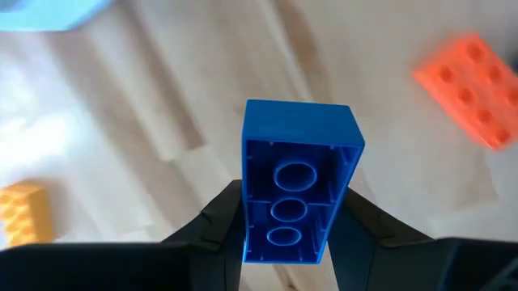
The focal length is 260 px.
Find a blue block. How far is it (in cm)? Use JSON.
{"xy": [303, 138], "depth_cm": 6.6}
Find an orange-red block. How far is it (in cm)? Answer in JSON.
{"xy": [466, 78], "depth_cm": 13.9}
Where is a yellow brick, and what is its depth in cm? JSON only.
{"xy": [26, 218], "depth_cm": 24.5}
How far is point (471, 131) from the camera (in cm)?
15.3
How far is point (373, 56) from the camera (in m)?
0.170
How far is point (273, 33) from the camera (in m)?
0.177
